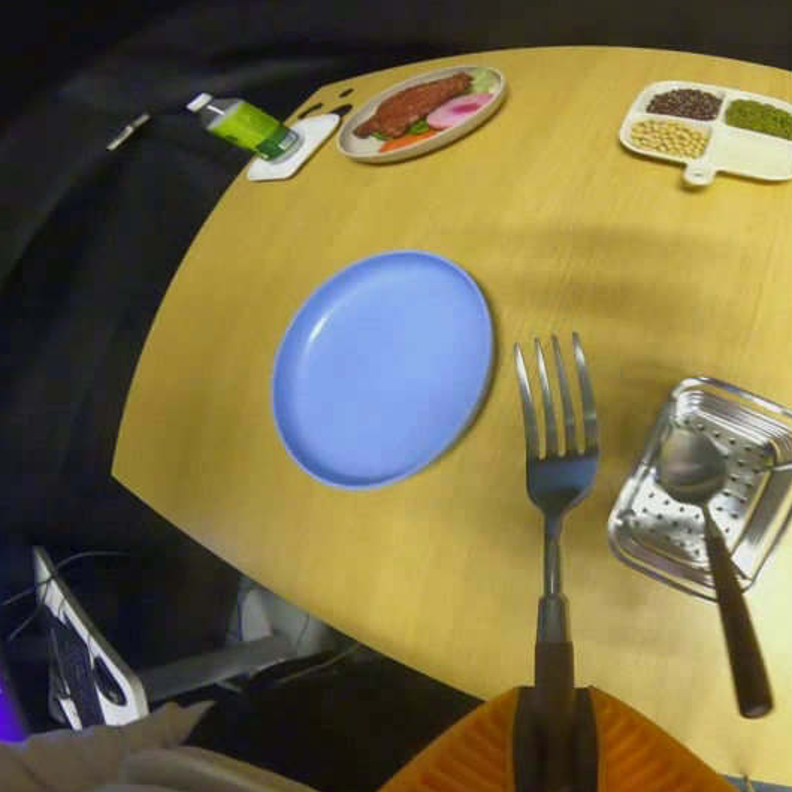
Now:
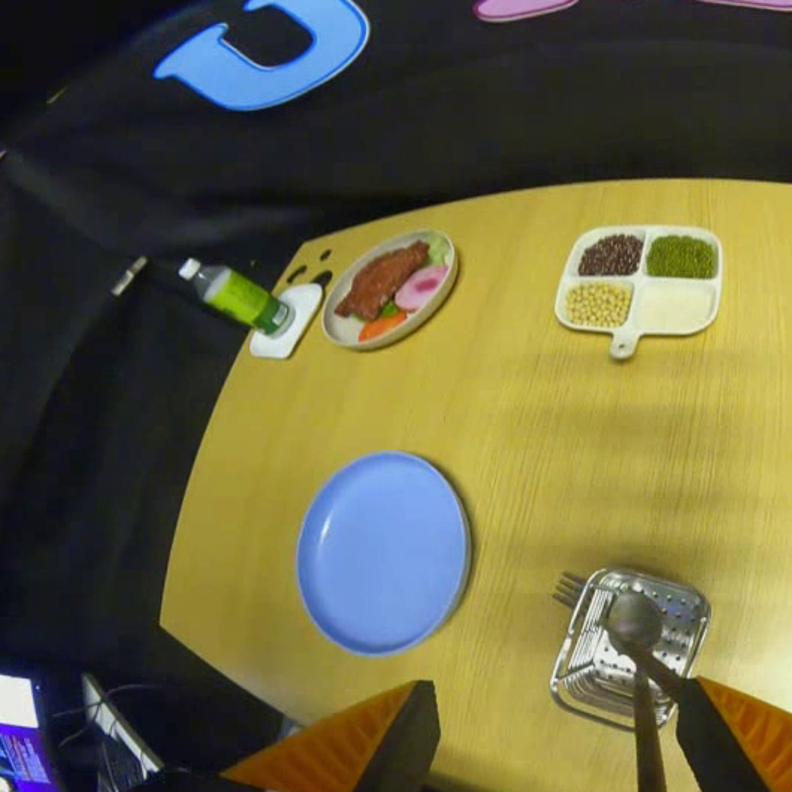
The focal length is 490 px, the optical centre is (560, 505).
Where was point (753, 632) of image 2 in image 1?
out of view
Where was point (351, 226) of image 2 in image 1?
[382, 69]
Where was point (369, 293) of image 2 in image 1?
[397, 114]
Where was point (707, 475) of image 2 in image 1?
[781, 316]
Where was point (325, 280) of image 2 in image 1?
[344, 111]
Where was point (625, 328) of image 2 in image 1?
[700, 161]
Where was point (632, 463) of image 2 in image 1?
[698, 292]
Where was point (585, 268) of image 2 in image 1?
[655, 108]
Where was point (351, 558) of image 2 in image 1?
[338, 377]
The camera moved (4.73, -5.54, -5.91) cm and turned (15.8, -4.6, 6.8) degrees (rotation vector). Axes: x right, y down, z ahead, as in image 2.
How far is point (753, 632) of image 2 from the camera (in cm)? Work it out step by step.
Match in image 1: out of view, so can't triangulate
Depth ≈ 32.3 cm
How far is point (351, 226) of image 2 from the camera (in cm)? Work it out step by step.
Match in image 1: (382, 69)
Lens distortion: too large to triangulate
Depth ≈ 68.0 cm
